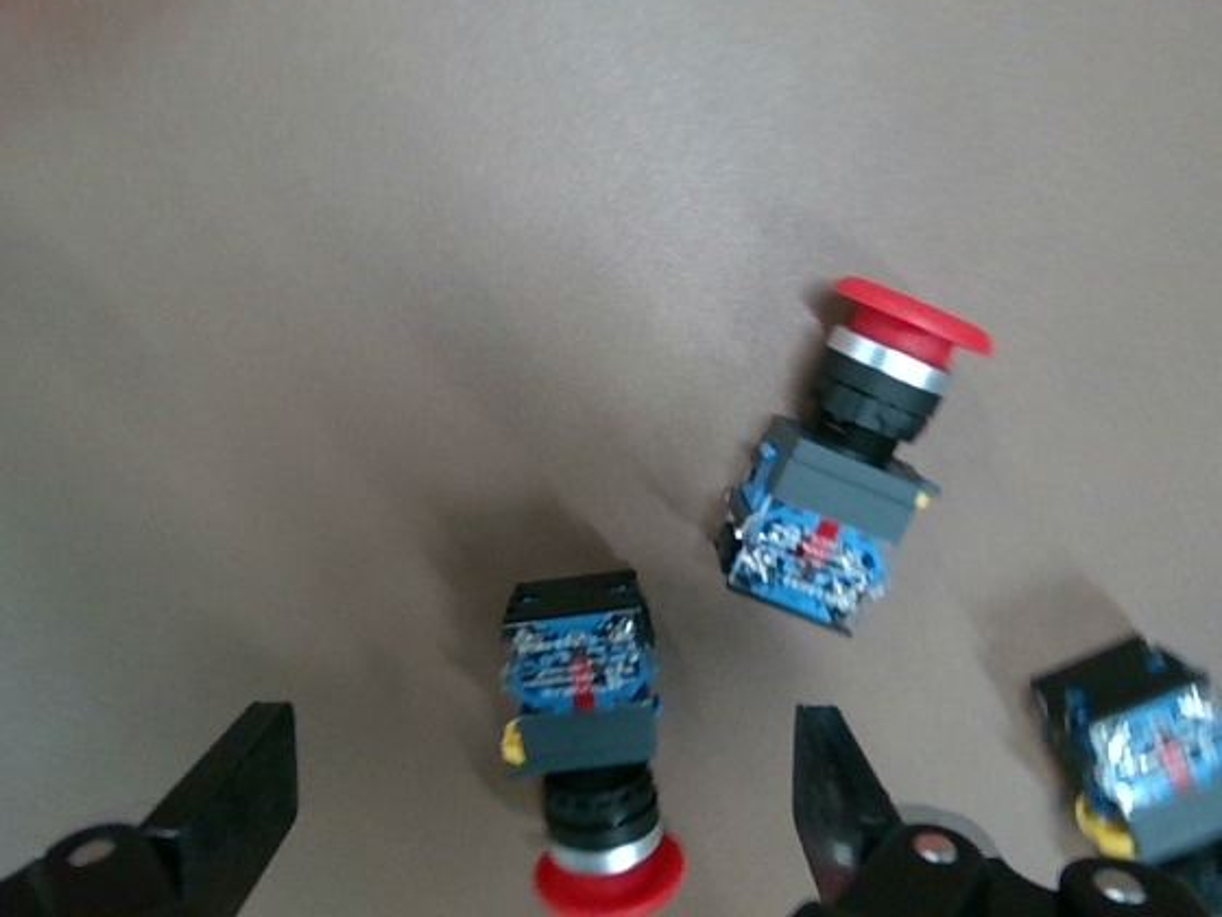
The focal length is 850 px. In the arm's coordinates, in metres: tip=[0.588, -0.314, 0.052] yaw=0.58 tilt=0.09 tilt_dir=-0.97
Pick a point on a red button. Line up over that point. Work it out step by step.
Red button: at (590, 745)
Going straight down, the gripper lands at: (555, 643)
Error right in the image ~ 0.007 m
Error up in the image ~ -0.025 m
Image right, in the arm's axes = (cos(yaw), sin(yaw)) = (cos(0.58), sin(0.58)) = (0.836, 0.548)
Image up, in the arm's axes = (-sin(yaw), cos(yaw)) = (-0.548, 0.836)
Move = error right * image right + error up * image up = 0.007 * (0.836, 0.548) + (-0.025) * (-0.548, 0.836) = (0.020, -0.017) m
New position = tip + move = (0.588, -0.314) + (0.020, -0.017) = (0.608, -0.331) m
Length of the move = sqrt(0.020**2 + (-0.017)**2) = 0.026 m
Lined up before the move (within 0.02 m)? 0.026 >= 0.02, so no
